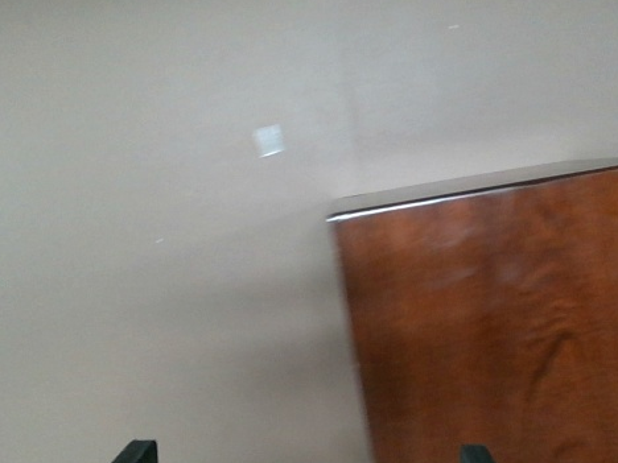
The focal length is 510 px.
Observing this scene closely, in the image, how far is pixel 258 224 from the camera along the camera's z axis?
0.576 metres

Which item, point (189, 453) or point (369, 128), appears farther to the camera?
point (189, 453)

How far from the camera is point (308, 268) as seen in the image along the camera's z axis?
577mm

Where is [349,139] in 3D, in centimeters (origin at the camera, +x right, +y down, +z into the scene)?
(4.4, -10.0, 56.0)

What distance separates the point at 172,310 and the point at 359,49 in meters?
0.355

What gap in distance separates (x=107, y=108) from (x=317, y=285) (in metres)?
0.297

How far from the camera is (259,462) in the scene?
605mm

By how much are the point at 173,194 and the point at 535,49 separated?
420mm

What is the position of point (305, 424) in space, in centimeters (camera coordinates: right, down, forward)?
(-0.4, 22.9, 59.7)

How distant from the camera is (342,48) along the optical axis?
0.550 metres

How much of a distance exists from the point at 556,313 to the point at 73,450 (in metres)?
0.568

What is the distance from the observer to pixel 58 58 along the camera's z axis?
0.568 m

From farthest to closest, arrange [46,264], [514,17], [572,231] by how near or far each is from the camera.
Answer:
[46,264] → [514,17] → [572,231]

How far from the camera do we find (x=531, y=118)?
0.546 metres

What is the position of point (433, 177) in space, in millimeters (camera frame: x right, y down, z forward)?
(137, -59, 559)

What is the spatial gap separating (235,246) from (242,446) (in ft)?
0.795

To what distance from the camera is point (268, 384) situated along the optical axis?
594 mm

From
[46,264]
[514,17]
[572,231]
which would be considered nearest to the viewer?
[572,231]

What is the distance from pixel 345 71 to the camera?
1.813 ft

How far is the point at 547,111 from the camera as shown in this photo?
1.786 ft

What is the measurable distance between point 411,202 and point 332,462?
15.24 inches

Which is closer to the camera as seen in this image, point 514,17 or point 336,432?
point 514,17
